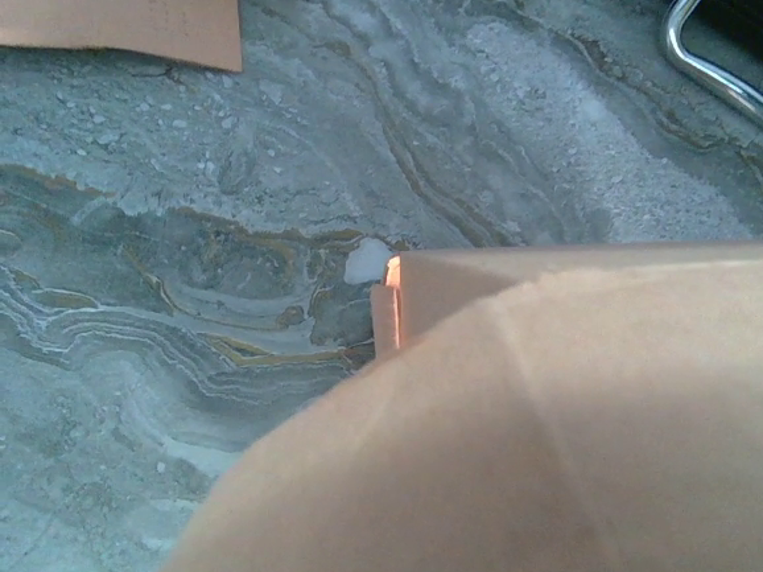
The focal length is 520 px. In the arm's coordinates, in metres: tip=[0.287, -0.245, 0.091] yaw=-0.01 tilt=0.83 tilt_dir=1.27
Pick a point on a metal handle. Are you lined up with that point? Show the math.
Metal handle: at (710, 75)
Going straight down, the gripper lands at: (364, 484)
Offset right in the picture ≈ 0.157 m
Offset up in the picture ≈ 0.183 m
Picture right, in the arm's axes = (cos(yaw), sin(yaw)) = (cos(-0.01), sin(-0.01)) = (1.000, -0.010)
Picture up, in the arm's axes = (-sin(yaw), cos(yaw)) = (0.010, 1.000)
Move = offset right × picture right + offset up × picture up = 0.157 × (1.000, -0.010) + 0.183 × (0.010, 1.000) = (0.159, 0.181) m
New position = tip + move = (0.287, -0.245) + (0.159, 0.181) = (0.446, -0.064) m
Distance to move = √(0.159² + 0.181²) = 0.241 m
Lined up (within 0.02 m)? 0.241 ≥ 0.02, so no
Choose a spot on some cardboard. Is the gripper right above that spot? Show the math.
Cardboard: at (182, 19)
Going straight down, the gripper lands at: (364, 484)
Offset right in the picture ≈ -0.073 m
Offset up in the picture ≈ 0.153 m
Picture right, in the arm's axes = (cos(yaw), sin(yaw)) = (cos(-0.01), sin(-0.01)) = (1.000, -0.010)
Picture up, in the arm's axes = (-sin(yaw), cos(yaw)) = (0.010, 1.000)
Move = offset right × picture right + offset up × picture up = -0.073 × (1.000, -0.010) + 0.153 × (0.010, 1.000) = (-0.071, 0.154) m
New position = tip + move = (0.287, -0.245) + (-0.071, 0.154) = (0.216, -0.091) m
Distance to move = √((-0.071)² + 0.154²) = 0.170 m
Lined up (within 0.02 m)? 0.170 ≥ 0.02, so no
